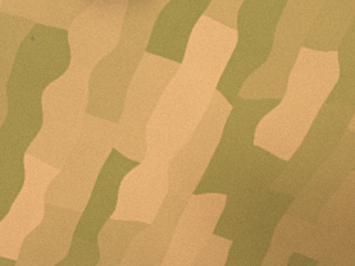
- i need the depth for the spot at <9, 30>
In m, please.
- 0.202 m
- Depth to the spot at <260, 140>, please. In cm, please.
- 23.0 cm
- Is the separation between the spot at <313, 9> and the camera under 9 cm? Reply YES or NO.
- NO
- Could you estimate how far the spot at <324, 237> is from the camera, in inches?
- 10.0 in
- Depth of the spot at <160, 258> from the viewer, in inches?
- 9.9 in
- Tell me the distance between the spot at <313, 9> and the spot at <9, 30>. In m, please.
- 0.088 m
